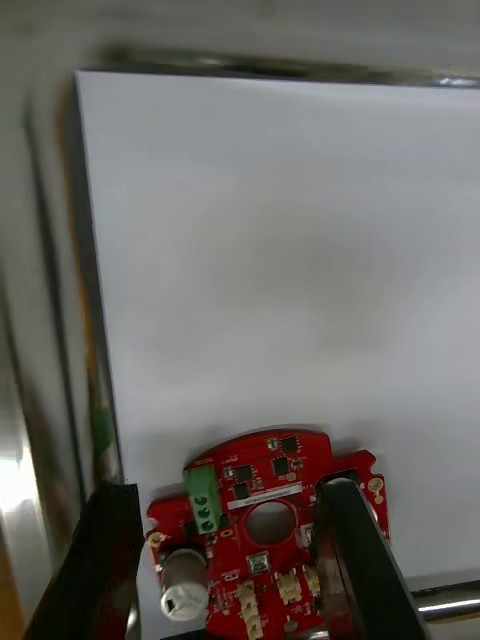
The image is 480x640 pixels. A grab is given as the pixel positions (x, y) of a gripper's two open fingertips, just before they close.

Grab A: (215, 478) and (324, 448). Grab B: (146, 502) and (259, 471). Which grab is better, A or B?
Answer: B

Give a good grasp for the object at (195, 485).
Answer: [[160, 509], [248, 478]]

